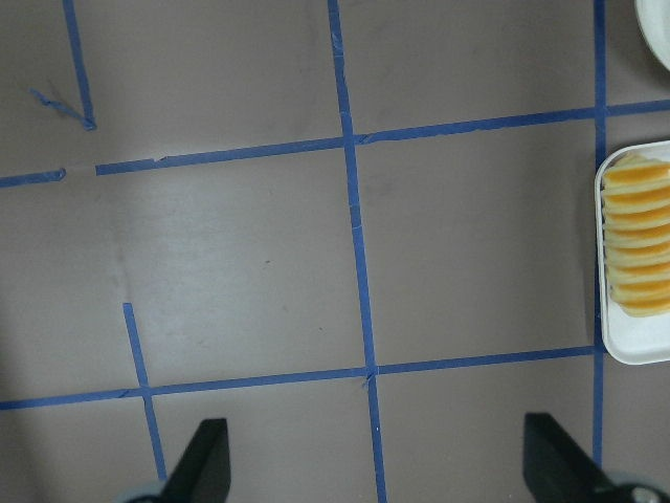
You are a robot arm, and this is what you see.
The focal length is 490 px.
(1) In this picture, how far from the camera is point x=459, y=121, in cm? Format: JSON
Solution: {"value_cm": 45.9}
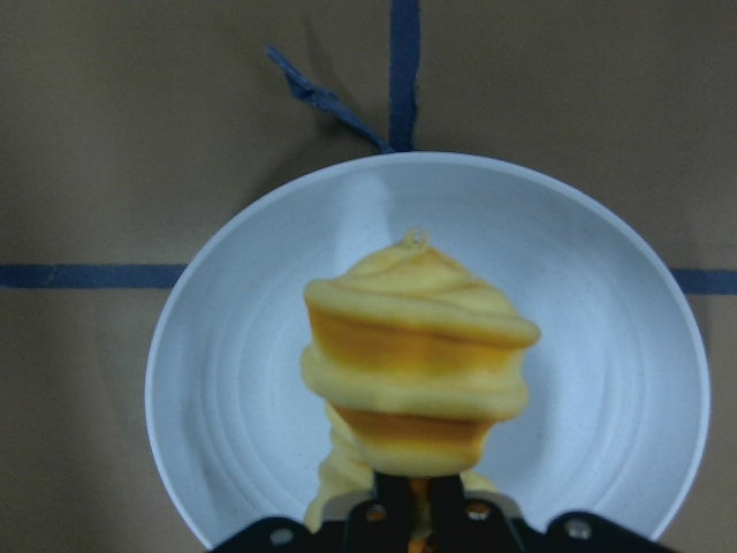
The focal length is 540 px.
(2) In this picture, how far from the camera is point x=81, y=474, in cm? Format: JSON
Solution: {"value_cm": 24.2}
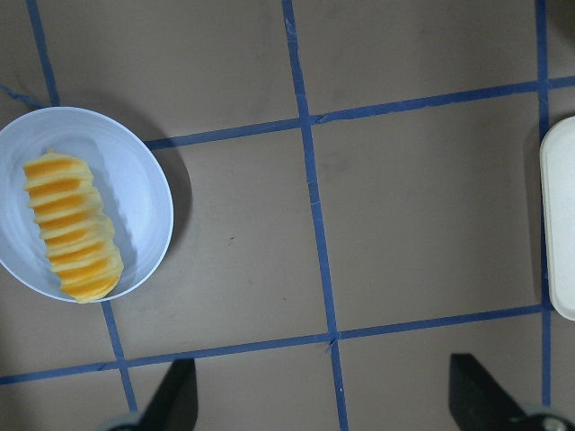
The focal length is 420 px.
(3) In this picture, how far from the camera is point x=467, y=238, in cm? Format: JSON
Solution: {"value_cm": 44.4}
